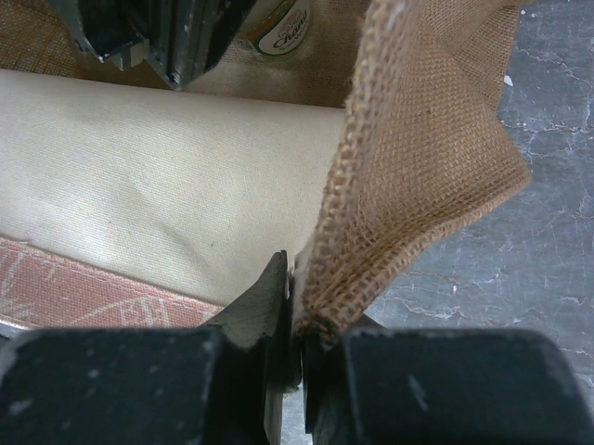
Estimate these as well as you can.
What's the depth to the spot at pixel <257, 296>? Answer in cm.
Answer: 9.8
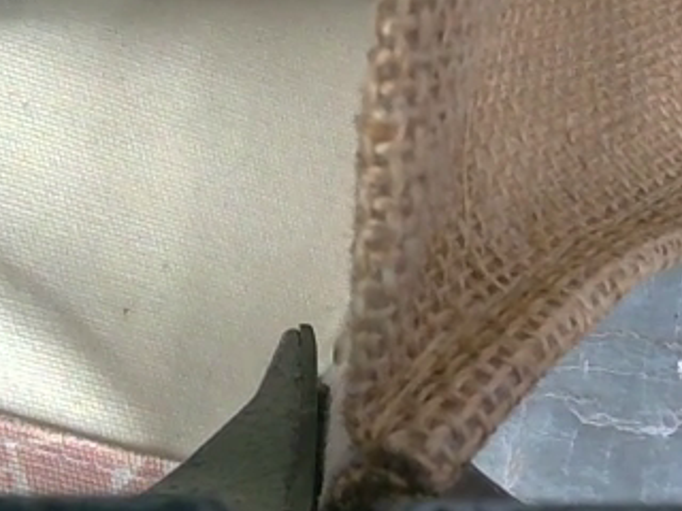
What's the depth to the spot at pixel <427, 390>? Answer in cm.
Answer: 8.5
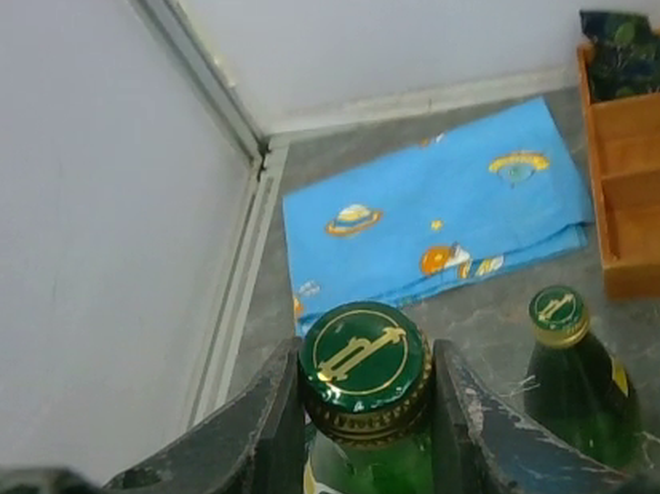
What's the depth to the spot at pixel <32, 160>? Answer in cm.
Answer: 50.6
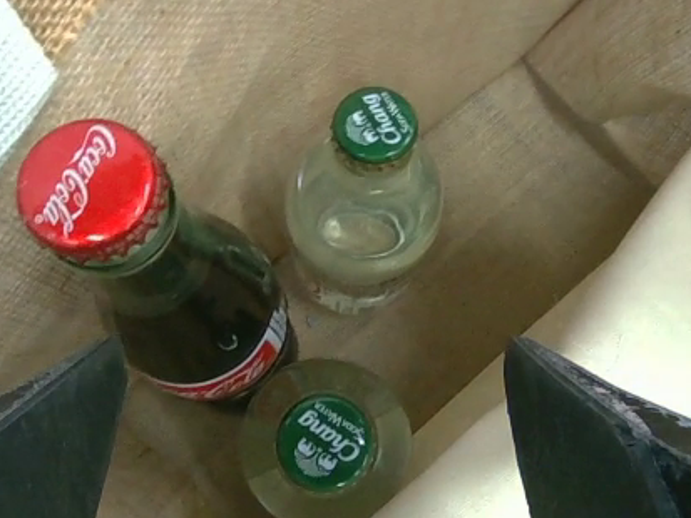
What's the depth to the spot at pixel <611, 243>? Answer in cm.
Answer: 36.4
